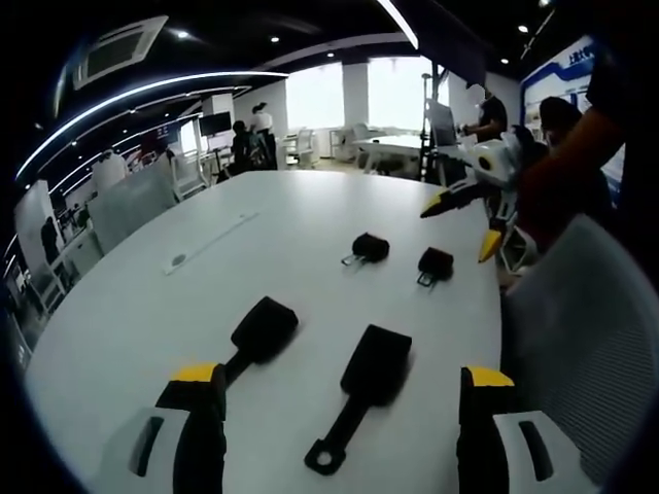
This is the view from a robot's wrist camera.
> Estimate, in the real 3D scene, the distance from point (228,258) to point (231,163).
(A) 201.2 centimeters (B) 328.2 centimeters (C) 535.4 centimeters (D) 123.3 centimeters
B
> what is distance of point (288,416) to the camera
(A) 16.7 centimeters (B) 8.9 centimeters (C) 31.2 centimeters (D) 58.5 centimeters
A
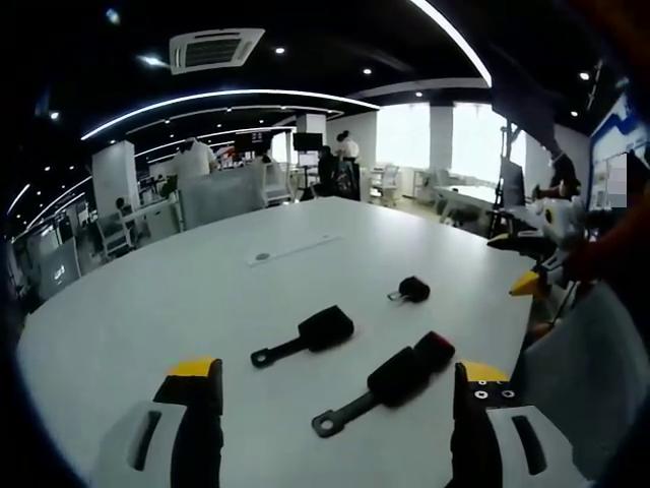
> Estimate, in the real 3D scene, the distance from point (295,211) to point (152,233).
(A) 275.2 centimeters (B) 446.0 centimeters (C) 104.8 centimeters (D) 169.8 centimeters
A
> what is distance of point (475,377) to the camera
(A) 7.6 centimeters (B) 10.8 centimeters (C) 21.7 centimeters (D) 15.3 centimeters
A
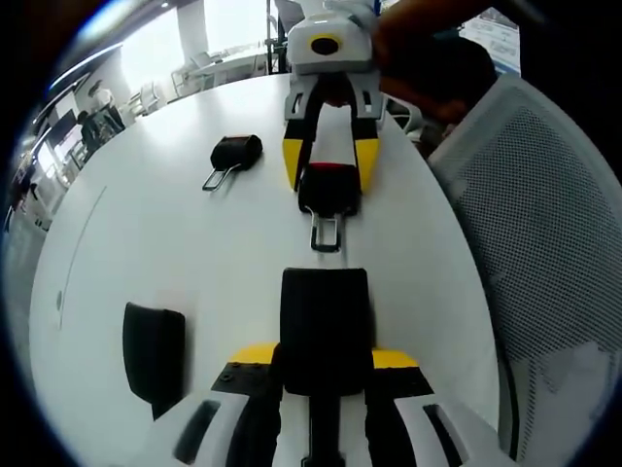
> Estimate, in the real 3D scene, the distance from point (227,178) to point (285,190).
(A) 1.8 centimeters (B) 7.1 centimeters (C) 3.5 centimeters
B
> what is distance of point (385,269) to the camera
(A) 8.8 centimeters (B) 25.2 centimeters (C) 14.9 centimeters (D) 5.2 centimeters
C
